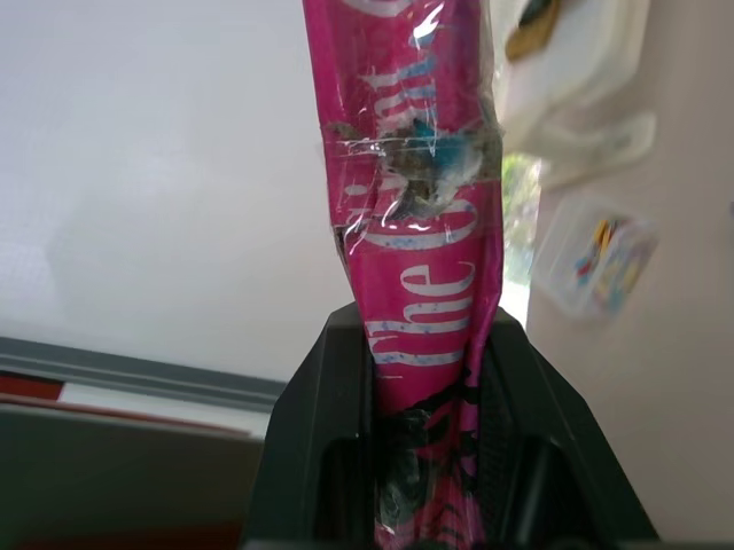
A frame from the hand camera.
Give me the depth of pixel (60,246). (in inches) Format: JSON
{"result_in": 25.5}
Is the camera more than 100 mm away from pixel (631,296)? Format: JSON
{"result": true}
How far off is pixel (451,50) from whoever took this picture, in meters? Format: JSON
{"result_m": 0.062}
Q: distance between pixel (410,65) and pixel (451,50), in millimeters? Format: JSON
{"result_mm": 6}
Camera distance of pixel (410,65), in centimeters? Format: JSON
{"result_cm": 6.3}
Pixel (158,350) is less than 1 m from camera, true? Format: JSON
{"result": true}
